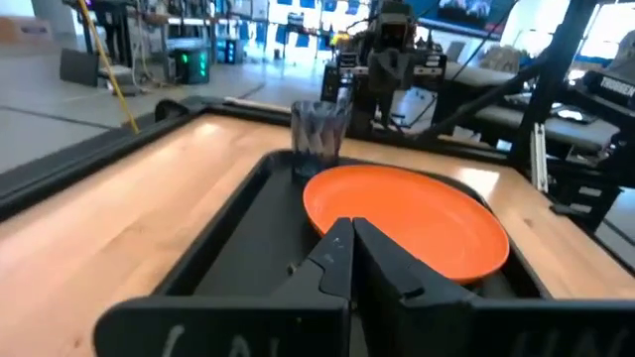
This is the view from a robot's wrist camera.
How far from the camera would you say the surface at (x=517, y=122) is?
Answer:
I'd say 85.8 cm.
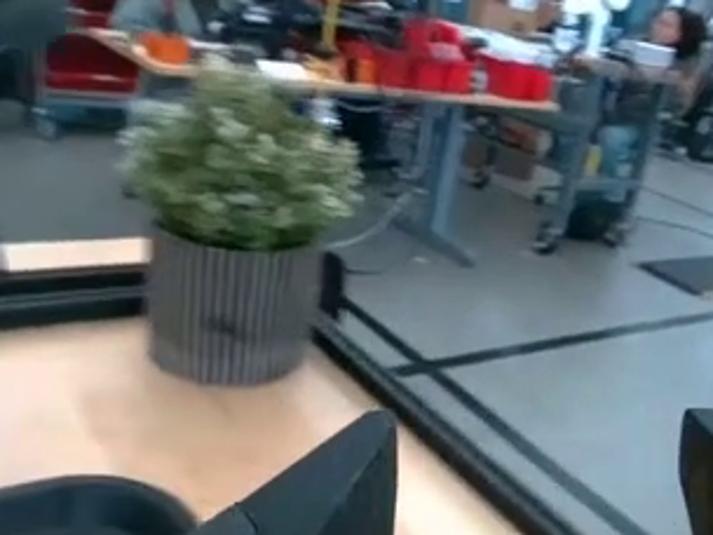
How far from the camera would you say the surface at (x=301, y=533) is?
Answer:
I'd say 6.8 cm.
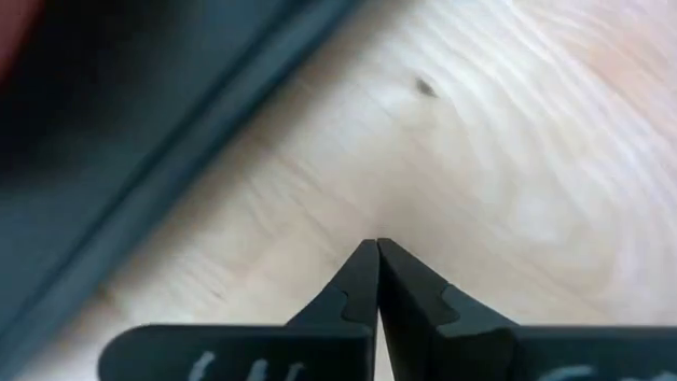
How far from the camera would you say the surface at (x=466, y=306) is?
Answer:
I'd say 6.3 cm.
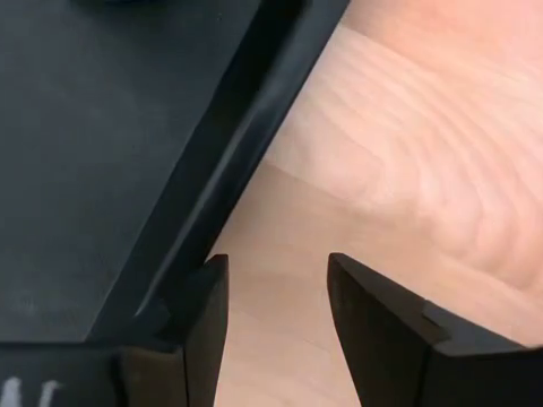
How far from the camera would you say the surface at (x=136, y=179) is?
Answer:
I'd say 11.2 cm.
